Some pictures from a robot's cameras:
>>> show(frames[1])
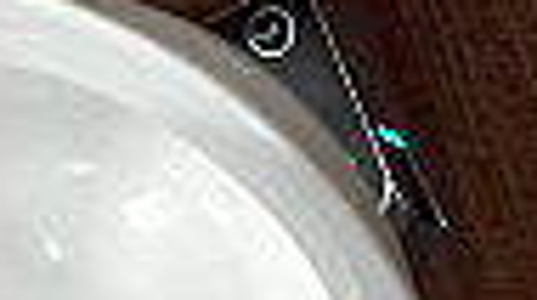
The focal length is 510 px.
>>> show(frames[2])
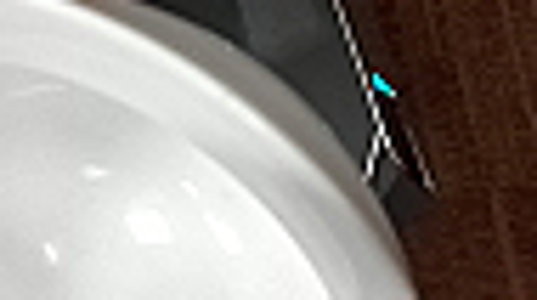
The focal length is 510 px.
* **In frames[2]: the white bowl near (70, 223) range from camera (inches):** 6.5
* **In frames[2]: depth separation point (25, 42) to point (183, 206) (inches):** 1.7
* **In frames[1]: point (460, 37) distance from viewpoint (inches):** 29.3
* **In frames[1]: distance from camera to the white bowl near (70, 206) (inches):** 6.6
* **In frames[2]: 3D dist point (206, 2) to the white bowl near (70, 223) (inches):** 19.5
